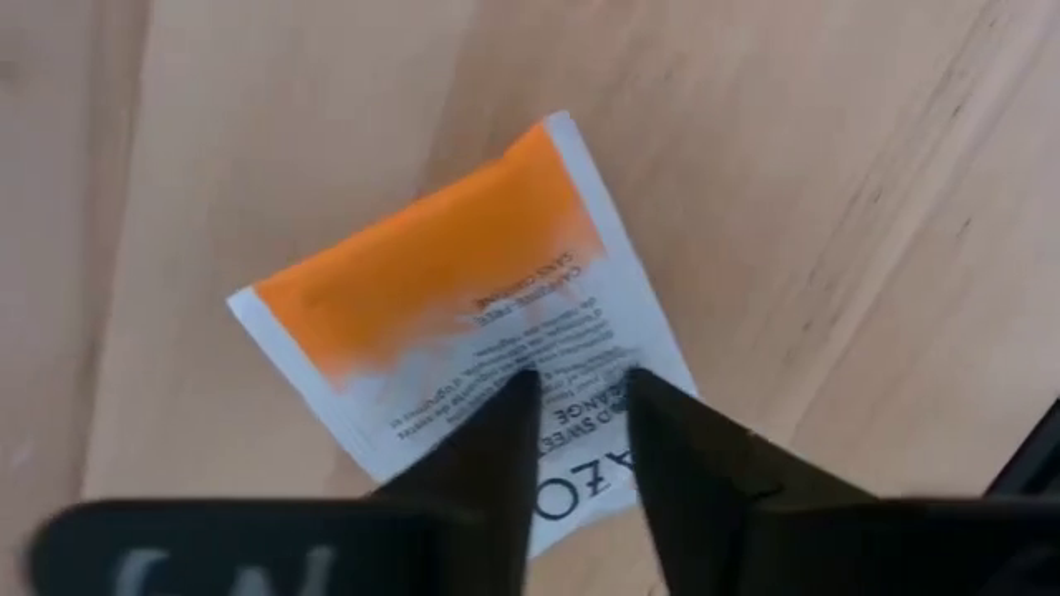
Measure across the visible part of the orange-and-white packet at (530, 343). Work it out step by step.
Actual size ≈ 5.5 cm
Endpoints: (345, 448), (646, 278)
Size in pixels = sqrt((646 - 345)^2 + (448 - 278)^2) = 346 px
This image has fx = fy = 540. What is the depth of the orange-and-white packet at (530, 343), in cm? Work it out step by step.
Depth = focal length * actual size / size in pixels = 540 * 5.5 / 346 = 8.6 cm
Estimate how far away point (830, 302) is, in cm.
8.6
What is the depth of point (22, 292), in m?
0.078
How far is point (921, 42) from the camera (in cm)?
7.3
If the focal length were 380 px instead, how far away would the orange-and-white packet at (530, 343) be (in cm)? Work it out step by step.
Depth = focal length * actual size / size in pixels = 380 * 5.5 / 346 = 6.0 cm
